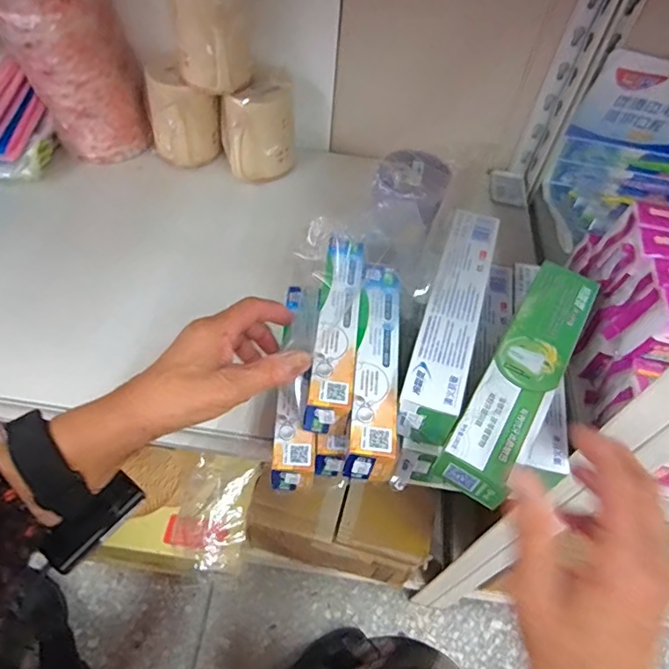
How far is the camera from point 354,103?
68.6 cm

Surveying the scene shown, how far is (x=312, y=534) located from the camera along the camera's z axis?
2.349 ft

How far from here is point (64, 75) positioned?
56.7cm

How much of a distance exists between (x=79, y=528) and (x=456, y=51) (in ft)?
2.08

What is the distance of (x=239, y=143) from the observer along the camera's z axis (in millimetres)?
600

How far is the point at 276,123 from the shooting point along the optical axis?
0.61 meters

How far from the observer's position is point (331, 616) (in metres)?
0.92

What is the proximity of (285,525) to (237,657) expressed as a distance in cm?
31.9

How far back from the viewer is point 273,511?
729mm

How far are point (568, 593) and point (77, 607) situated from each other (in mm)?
903

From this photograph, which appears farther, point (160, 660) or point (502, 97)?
point (160, 660)

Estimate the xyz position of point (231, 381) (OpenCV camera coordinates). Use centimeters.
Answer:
(-6.9, 3.2, 34.6)

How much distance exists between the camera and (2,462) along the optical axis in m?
0.29

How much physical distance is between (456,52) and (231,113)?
28.2cm

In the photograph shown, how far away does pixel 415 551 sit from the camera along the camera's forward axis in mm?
715

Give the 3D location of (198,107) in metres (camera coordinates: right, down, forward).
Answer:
(-0.164, -0.274, 0.621)

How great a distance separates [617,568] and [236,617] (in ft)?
2.65

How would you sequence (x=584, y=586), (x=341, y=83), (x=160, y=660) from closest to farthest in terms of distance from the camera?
1. (x=584, y=586)
2. (x=341, y=83)
3. (x=160, y=660)

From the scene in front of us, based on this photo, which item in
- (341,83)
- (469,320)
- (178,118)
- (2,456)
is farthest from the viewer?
(341,83)

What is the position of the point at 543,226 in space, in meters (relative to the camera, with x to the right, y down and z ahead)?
(0.286, -0.149, 0.705)

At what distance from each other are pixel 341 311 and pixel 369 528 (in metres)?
0.43

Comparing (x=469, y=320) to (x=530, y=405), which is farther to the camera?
(x=469, y=320)
